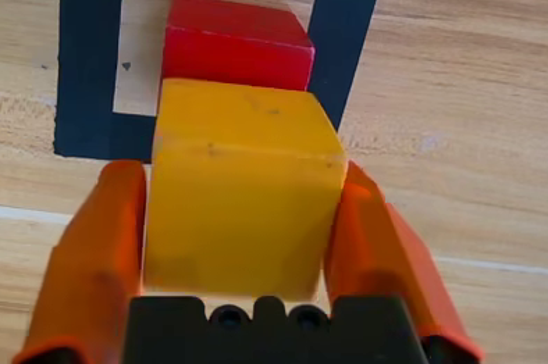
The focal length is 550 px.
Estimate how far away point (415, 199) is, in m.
0.213
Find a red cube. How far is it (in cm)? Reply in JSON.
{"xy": [224, 42], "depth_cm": 14.1}
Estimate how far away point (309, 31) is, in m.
0.181
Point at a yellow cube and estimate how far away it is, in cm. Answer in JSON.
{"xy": [249, 160], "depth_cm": 11.3}
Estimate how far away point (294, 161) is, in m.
0.114
